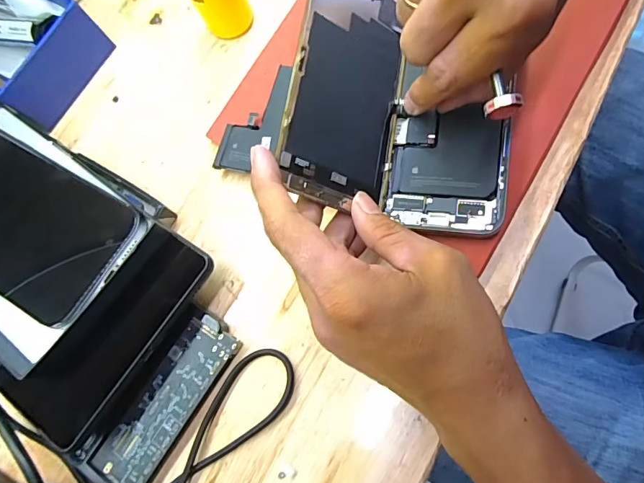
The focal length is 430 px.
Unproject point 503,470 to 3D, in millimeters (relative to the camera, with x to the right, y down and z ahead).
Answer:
(77, 97, 174)

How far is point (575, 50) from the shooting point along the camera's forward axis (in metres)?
0.259

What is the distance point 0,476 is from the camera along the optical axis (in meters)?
0.258

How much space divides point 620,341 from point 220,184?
40.8 centimetres

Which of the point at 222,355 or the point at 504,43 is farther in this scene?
the point at 222,355

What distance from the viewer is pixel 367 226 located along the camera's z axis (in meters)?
0.212

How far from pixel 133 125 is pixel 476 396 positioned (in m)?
0.281

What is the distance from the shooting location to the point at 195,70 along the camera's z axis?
31.6cm

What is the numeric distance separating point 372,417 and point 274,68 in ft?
0.736

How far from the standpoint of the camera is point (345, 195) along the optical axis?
0.745ft

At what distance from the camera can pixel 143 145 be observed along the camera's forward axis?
307 millimetres

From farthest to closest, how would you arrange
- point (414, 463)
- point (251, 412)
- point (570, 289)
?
point (570, 289), point (251, 412), point (414, 463)

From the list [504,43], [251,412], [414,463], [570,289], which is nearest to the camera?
[504,43]

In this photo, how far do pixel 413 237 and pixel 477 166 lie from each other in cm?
6.9

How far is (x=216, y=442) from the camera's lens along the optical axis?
0.238 metres

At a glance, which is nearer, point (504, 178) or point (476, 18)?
point (476, 18)

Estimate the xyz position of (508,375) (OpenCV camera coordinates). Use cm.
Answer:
(7.7, 5.6, 17.0)

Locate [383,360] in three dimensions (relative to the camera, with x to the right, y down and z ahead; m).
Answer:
(0.026, 0.049, 0.174)

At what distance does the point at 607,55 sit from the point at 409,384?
0.776ft

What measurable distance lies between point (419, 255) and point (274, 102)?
0.152 m

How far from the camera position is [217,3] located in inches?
11.31

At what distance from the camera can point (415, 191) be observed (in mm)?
240

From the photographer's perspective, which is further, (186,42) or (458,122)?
(186,42)
